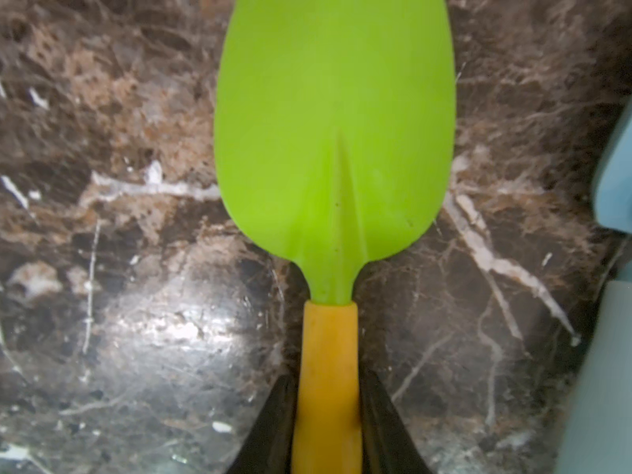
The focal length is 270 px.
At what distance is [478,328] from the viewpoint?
9.8 centimetres

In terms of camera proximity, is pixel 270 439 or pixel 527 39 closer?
pixel 270 439

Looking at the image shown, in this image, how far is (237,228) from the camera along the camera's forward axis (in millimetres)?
91

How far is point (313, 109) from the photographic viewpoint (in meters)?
0.07

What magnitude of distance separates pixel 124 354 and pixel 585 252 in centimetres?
17.1

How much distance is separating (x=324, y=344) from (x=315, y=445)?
0.03 metres

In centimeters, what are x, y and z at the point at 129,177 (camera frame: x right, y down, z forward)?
(-6.0, -1.8, 8.8)

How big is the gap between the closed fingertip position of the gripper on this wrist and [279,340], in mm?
24

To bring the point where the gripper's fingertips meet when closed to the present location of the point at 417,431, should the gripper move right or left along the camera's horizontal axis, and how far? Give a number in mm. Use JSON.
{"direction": "right", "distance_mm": 35}

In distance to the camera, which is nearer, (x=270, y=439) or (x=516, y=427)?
(x=270, y=439)

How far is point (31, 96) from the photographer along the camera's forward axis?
0.09 metres

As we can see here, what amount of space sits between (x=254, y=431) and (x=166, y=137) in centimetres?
8.4

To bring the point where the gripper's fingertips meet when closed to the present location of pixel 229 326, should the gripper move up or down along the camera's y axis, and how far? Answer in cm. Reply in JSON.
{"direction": "up", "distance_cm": 2.1}

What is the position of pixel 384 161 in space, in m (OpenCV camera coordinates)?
(0.021, -0.021, 0.078)

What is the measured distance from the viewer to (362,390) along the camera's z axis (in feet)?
0.27

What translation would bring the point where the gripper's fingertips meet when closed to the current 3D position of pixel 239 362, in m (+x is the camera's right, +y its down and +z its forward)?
(-0.032, -0.008, 0.002)

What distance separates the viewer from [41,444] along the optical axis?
9.9 centimetres

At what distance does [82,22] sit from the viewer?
8.2 cm

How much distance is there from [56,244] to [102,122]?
0.04 meters

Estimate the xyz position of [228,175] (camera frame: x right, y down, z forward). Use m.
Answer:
(-0.025, -0.017, 0.078)

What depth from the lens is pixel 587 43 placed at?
0.09 meters

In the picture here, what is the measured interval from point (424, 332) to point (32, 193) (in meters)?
0.14

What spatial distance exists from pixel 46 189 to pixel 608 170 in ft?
0.58

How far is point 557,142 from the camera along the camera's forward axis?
90 mm
